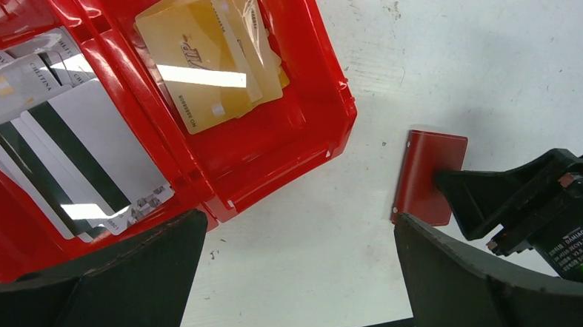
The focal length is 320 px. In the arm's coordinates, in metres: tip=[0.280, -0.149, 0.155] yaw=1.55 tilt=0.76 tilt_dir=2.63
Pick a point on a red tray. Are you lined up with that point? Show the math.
Red tray: pixel (224, 166)
Going straight down, the gripper lands at: (239, 167)
Offset right in the picture ≈ -0.010 m
Offset up in the picture ≈ 0.001 m
Picture right, in the arm's axes = (cos(yaw), sin(yaw)) = (cos(1.55), sin(1.55)) = (0.021, 1.000)
Picture up, in the arm's axes = (-sin(yaw), cos(yaw)) = (-1.000, 0.021)
Move = offset right * picture right + offset up * picture up = -0.010 * (0.021, 1.000) + 0.001 * (-1.000, 0.021) = (-0.001, -0.010) m
Goal = tip + move = (0.280, -0.149) + (-0.001, -0.010) = (0.279, -0.159) m
Distance to move = sqrt((-0.001)^2 + (-0.010)^2) = 0.010 m
Lined up (within 0.02 m)? 0.010 < 0.02, so yes
